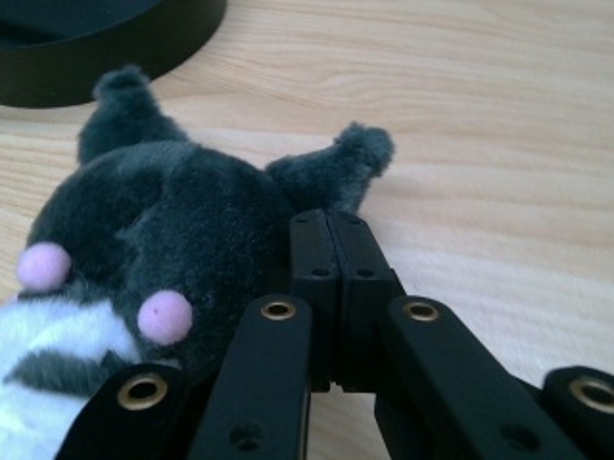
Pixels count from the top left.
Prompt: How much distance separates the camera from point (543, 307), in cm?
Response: 12.6 cm

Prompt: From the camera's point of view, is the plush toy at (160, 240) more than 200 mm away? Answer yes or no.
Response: no

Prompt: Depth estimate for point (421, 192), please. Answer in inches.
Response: 5.9 in

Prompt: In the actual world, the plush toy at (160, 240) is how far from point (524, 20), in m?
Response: 0.208 m

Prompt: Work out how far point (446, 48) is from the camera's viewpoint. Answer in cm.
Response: 19.6 cm

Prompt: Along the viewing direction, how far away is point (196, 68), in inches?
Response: 7.6 in

